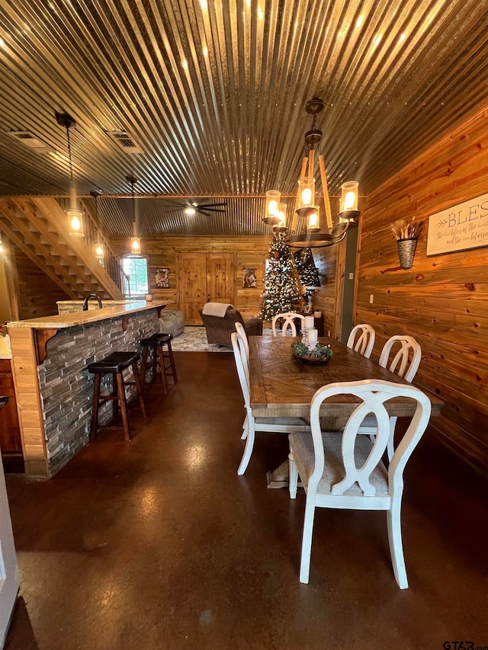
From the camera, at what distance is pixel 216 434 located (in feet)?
8.02

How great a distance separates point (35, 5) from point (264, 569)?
3.00 m

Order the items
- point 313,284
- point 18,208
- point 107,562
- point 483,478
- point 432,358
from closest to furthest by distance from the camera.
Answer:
point 107,562, point 483,478, point 432,358, point 18,208, point 313,284

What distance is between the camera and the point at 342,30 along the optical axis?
144cm

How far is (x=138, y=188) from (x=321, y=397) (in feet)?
13.7

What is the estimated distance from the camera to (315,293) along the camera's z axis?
20.7ft

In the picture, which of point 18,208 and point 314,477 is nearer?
point 314,477

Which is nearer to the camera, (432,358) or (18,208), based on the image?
(432,358)

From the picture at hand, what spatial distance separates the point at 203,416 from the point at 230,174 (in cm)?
302

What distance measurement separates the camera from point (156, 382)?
145 inches

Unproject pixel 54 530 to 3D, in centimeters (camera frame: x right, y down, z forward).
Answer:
(-105, 114, 148)

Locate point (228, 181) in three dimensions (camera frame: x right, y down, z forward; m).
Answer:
(-0.22, -2.01, 3.72)

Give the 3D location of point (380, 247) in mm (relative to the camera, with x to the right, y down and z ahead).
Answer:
(1724, -985, 3369)

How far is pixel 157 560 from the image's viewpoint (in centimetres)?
132

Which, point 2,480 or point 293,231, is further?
point 293,231

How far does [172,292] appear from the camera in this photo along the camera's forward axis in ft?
27.6

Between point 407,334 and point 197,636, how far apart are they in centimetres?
286

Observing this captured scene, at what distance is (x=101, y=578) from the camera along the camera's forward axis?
1234 mm

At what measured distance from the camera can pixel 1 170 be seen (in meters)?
3.26

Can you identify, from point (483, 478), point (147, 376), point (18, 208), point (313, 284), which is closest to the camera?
point (483, 478)

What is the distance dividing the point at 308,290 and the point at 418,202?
12.3ft

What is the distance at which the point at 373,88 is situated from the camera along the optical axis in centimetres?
182

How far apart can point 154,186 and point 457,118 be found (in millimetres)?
3488
